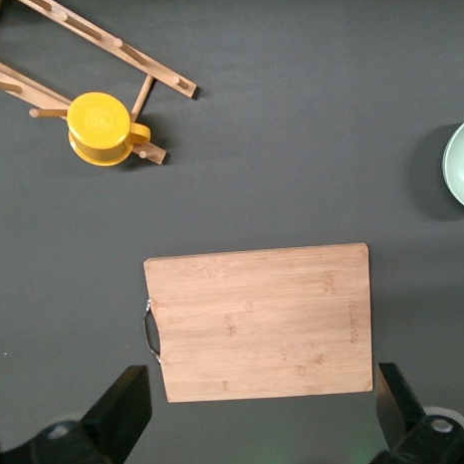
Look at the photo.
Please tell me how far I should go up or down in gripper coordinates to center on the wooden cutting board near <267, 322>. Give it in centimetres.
Down by 9.7 centimetres

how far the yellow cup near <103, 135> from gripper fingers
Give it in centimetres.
Approximately 39.6 centimetres

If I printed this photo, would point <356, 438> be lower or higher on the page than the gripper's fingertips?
Lower

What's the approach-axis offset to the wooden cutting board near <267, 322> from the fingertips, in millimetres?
Approximately 421 millimetres

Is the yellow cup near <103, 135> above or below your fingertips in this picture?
Above

